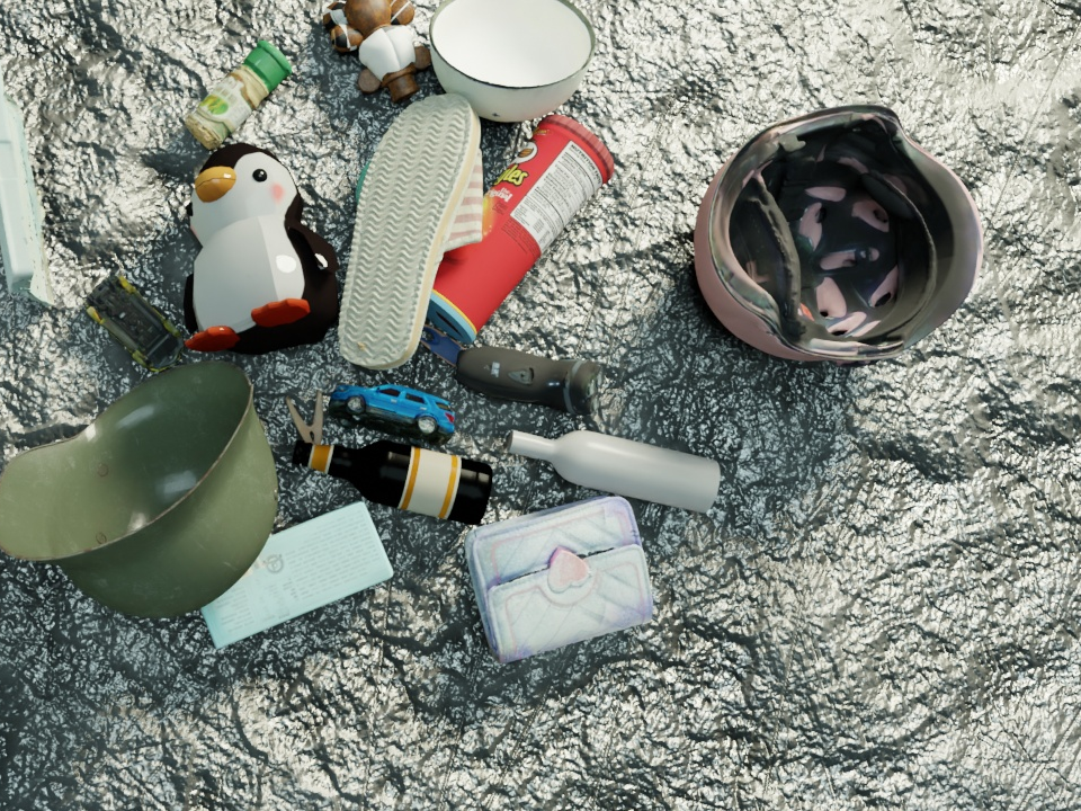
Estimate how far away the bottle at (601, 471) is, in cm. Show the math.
Endpoints: (509, 439), (719, 488)
Actual span ≈ 20.3 cm
Span in pixels = √((719 - 509)² + (488 - 439)²) = 216 px
Focal length ≈ 1030 px
Depth = focal length × actual span / span in pixels = 1030 × 20.3 / 216 = 96.8 cm
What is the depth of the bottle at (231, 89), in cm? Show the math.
Endpoints: (280, 50), (196, 139)
Actual span ≈ 11.6 cm
Span in pixels = √((280 - 196)² + (139 - 50)²) = 122 px
Depth = focal length × actual span / span in pixels = 1030 × 11.6 / 122 = 97.9 cm
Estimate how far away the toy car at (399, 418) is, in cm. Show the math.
Endpoints: (329, 393), (456, 425)
Actual span ≈ 12.1 cm
Span in pixels = √((456 - 329)² + (425 - 393)²) = 131 px
Depth = focal length × actual span / span in pixels = 1030 × 12.1 / 131 = 95.1 cm
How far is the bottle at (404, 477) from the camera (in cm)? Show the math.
Endpoints: (292, 450), (490, 494)
Actual span ≈ 18.7 cm
Span in pixels = √((490 - 292)² + (494 - 450)²) = 203 px
Depth = focal length × actual span / span in pixels = 1030 × 18.7 / 203 = 94.9 cm
